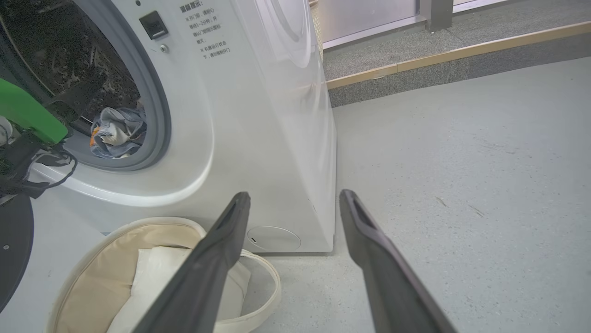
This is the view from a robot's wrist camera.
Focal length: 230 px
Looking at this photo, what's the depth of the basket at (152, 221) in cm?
46.6 cm
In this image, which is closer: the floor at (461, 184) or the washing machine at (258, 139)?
The washing machine
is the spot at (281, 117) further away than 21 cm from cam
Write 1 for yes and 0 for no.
1
